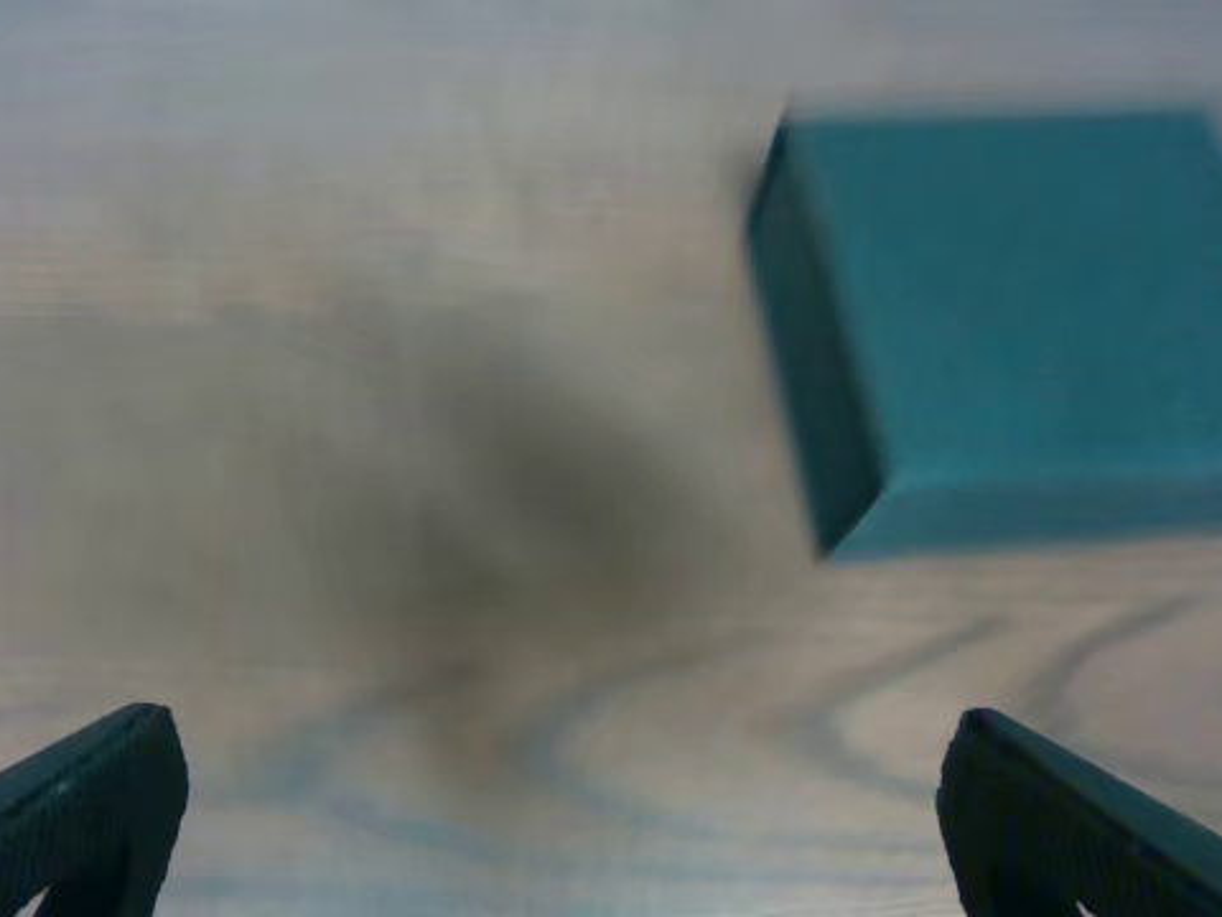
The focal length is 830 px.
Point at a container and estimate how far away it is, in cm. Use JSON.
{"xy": [1034, 322], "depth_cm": 31.2}
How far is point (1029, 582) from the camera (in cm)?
35.7
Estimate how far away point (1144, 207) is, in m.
0.34
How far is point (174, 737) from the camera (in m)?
0.10
